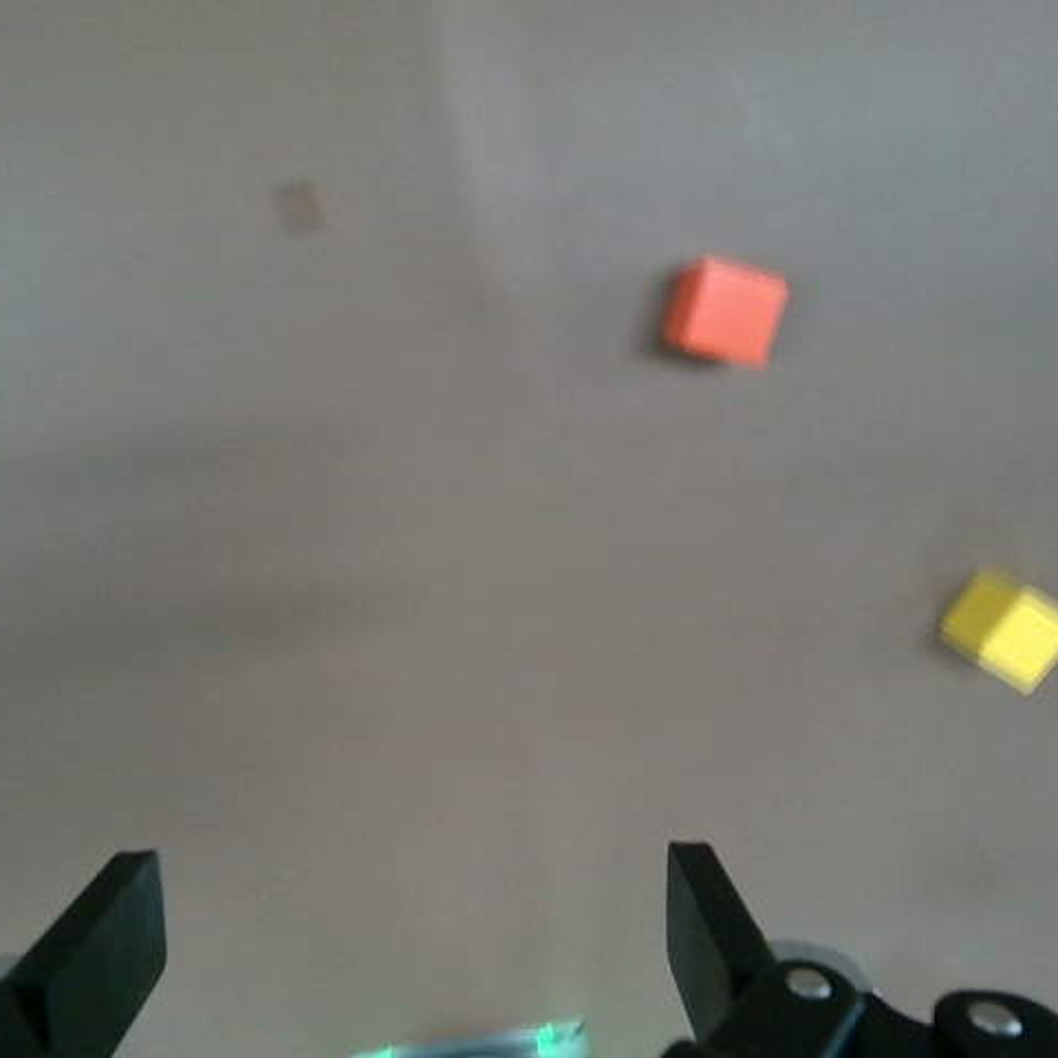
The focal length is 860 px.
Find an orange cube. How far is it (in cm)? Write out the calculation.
Location: (726, 311)
Edge pixels: (665, 297), (779, 326)
Span in the image = √((779 − 665)² + (326 − 297)²) = 118 px
Real span ≈ 7.0 cm
Distance = focal length × real span / span in the image = 860 × 7.0 / 118 = 51.0 cm
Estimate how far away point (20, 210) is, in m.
0.493
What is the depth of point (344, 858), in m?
0.633
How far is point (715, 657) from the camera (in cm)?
60.0
